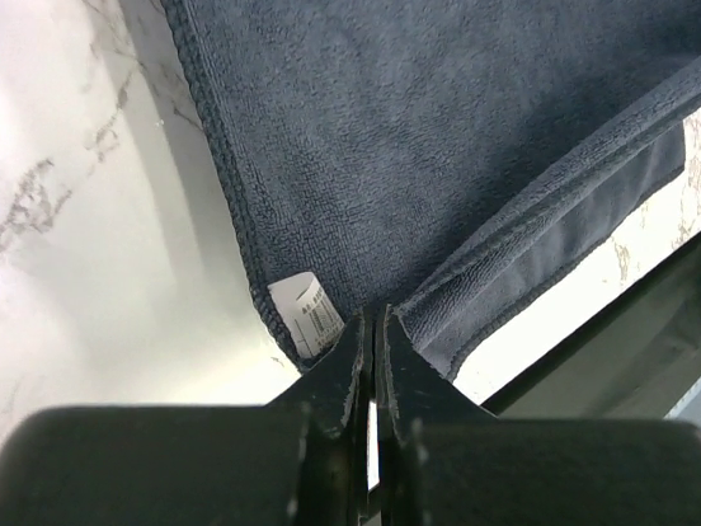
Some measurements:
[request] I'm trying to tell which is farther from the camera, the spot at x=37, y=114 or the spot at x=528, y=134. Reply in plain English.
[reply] I think the spot at x=528, y=134.
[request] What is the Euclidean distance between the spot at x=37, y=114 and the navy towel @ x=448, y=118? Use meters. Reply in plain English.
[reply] About 0.137 m.
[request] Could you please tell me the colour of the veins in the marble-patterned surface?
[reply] Greyish brown
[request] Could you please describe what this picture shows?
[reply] A dark gripper is at the edge of a dark blue-grey towel with a small white tag, lying on a white marble-patterned surface.
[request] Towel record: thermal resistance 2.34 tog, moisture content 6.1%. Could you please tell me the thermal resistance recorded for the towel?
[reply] The towel's recorded thermal resistance is 2.34 tog.
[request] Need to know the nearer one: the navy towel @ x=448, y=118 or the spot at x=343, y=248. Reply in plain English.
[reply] The spot at x=343, y=248 is closer.
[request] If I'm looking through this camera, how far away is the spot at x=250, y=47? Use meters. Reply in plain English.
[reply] Maybe 0.149 m.
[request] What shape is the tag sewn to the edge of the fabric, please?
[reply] The tag is roughly rectangular.
